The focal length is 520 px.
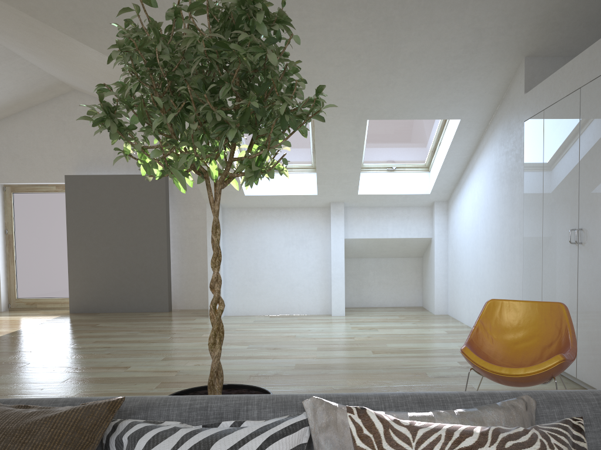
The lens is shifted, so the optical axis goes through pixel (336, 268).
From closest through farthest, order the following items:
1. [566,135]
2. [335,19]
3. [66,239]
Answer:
[566,135] → [335,19] → [66,239]

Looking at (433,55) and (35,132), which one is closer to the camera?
(433,55)

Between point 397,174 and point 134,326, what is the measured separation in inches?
168

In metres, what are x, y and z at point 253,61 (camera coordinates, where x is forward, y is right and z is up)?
(1.52, -0.24, 0.61)

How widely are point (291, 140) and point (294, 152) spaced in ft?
0.96

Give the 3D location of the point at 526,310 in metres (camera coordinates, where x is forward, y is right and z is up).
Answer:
(3.52, 1.28, -0.29)

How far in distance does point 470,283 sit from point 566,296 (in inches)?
103

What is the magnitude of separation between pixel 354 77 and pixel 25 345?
15.2ft

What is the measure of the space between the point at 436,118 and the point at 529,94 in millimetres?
1221

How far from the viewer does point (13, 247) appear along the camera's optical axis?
892 centimetres

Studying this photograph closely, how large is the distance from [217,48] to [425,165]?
6.34 meters

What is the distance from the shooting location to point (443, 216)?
7.84m

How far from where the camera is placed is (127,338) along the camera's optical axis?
6.16m

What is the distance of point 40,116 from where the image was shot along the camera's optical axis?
863cm

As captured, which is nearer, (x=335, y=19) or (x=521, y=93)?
(x=335, y=19)

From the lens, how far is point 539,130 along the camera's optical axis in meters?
4.58

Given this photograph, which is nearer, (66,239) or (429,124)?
(429,124)

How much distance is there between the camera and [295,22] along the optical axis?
4.46 m

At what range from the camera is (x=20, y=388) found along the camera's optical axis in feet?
13.4

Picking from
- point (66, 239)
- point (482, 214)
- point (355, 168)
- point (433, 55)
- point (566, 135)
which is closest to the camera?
point (566, 135)

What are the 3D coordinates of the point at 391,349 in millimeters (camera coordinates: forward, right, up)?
(5413, 568, -847)

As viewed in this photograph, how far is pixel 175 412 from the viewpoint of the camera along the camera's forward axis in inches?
56.8

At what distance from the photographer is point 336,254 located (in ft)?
25.7
